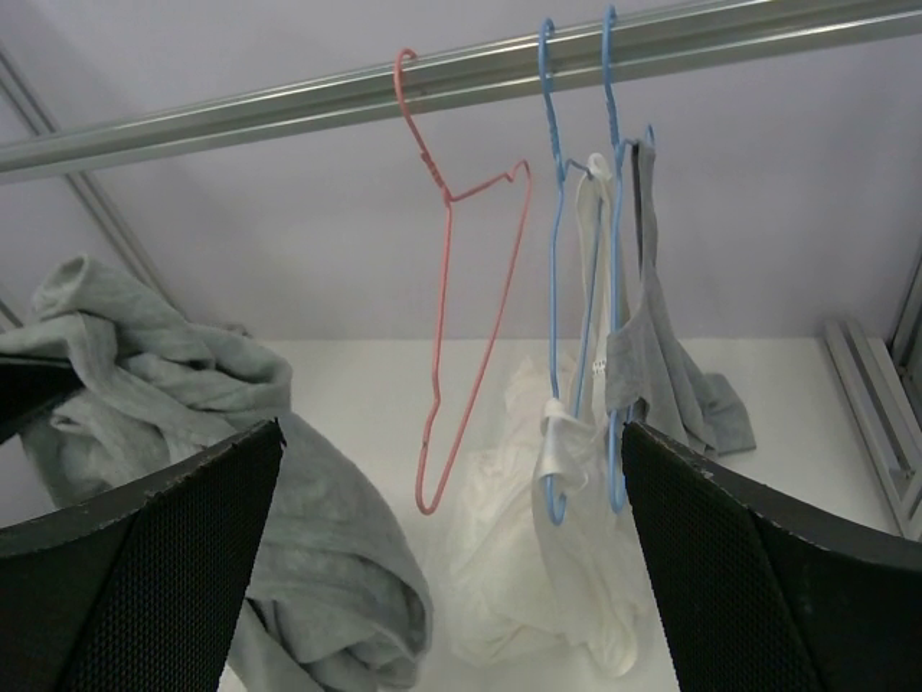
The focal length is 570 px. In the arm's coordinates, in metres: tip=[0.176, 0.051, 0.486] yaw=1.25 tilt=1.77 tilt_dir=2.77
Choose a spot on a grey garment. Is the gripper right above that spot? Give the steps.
Grey garment: at (337, 609)
Where the gripper would land: below the picture
Gap right in the picture ≈ -0.090 m
Gap up in the picture ≈ 0.034 m
Picture right, in the arm's axes = (cos(yaw), sin(yaw)) = (cos(1.25), sin(1.25)) = (0.315, 0.949)
Picture up, in the arm's axes = (-sin(yaw), cos(yaw)) = (-0.949, 0.315)
Move = gap right × picture right + gap up × picture up = -0.090 × (0.315, 0.949) + 0.034 × (-0.949, 0.315) = (-0.061, -0.075) m
New position = tip + move = (0.176, 0.051) + (-0.061, -0.075) = (0.115, -0.024) m
Distance to move = √((-0.061)² + (-0.075)²) = 0.097 m
Lined up (within 0.02 m)? 0.097 ≥ 0.02, so no
